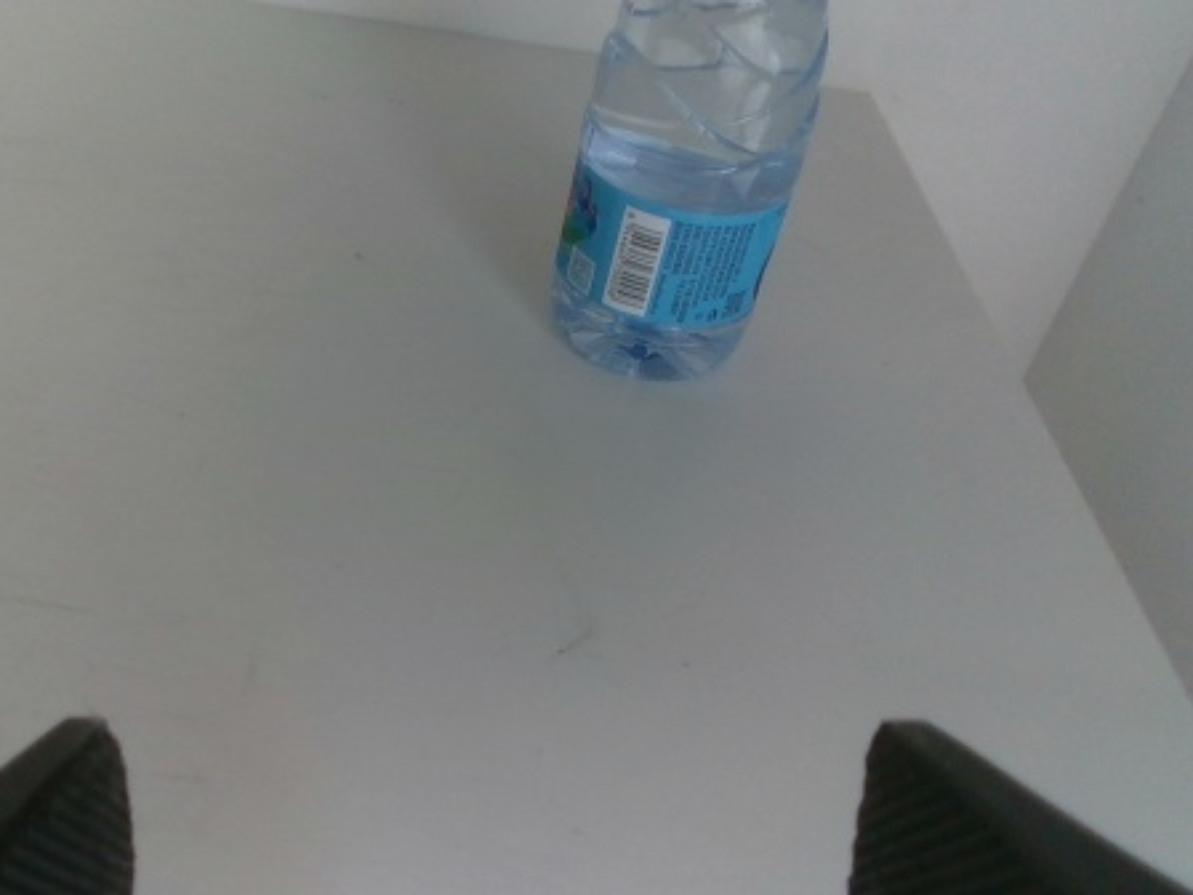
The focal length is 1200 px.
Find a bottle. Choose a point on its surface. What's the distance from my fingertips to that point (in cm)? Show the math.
Where the fingertips would meet: at (503, 797), depth ~ 11.9 cm
Bottle: at (699, 118), depth ~ 33.5 cm
Ahead = object depth - fingertip depth = 33.5 - 11.9 = 21.6 cm
Right of the fingertips ~ 6.6 cm
Down from the fingertips ~ -13.1 cm
Total distance = sqrt(ahead**2 + right**2 + down**2) = sqrt(21.6**2 + 6.6**2 + (-13.1)**2) = 26.1 cm
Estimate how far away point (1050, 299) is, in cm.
65.2
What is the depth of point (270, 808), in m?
0.256
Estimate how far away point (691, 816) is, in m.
0.269
